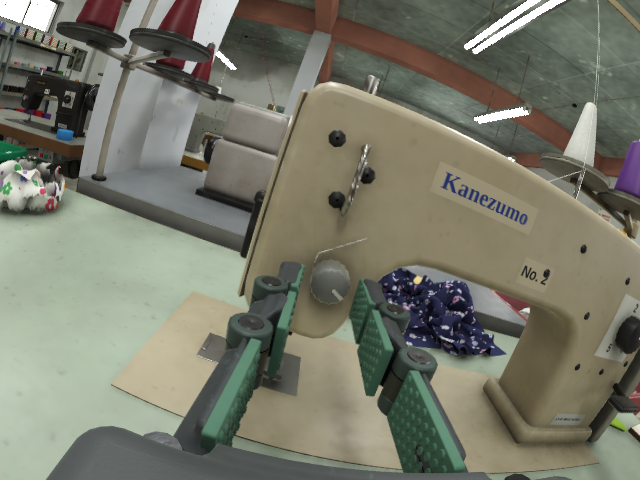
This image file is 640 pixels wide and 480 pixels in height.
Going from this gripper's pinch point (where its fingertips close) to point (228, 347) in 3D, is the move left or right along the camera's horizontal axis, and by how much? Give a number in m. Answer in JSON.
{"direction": "left", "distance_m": 0.035}

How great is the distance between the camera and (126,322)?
0.838 ft

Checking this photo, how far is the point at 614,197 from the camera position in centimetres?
35.8

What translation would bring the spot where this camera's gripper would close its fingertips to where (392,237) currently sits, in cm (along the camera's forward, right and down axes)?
(3.5, 4.1, -3.6)

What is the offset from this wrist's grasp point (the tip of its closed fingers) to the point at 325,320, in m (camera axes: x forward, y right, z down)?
(0.049, 0.000, 0.020)

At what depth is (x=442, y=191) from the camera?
0.19 meters

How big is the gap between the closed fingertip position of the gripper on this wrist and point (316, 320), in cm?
5.4

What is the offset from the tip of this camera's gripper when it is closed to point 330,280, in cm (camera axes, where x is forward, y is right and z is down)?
(2.1, 0.2, -1.1)

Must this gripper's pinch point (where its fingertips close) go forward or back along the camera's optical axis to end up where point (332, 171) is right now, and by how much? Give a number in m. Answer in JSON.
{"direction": "forward", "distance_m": 0.026}

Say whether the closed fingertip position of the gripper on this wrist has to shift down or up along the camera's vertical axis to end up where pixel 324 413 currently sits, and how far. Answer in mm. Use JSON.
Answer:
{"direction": "down", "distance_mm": 107}

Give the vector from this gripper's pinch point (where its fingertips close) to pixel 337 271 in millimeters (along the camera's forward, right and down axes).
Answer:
(20, 6, -16)

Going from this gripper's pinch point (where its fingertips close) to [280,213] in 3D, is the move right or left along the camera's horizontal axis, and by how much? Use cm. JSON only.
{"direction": "left", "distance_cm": 2.8}

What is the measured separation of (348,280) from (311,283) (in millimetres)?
22

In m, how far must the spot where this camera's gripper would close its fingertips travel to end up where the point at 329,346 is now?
0.20

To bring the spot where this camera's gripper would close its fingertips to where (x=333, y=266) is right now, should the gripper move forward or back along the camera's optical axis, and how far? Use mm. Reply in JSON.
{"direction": "forward", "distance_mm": 23}

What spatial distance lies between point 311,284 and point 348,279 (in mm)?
22

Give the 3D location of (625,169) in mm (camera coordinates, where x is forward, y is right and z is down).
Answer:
(356, 493, -114)

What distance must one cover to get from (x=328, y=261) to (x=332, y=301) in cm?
2.5

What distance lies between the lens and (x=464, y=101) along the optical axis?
5.35m

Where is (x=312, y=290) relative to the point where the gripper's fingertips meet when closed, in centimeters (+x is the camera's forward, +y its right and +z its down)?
(2.4, -0.8, -0.5)
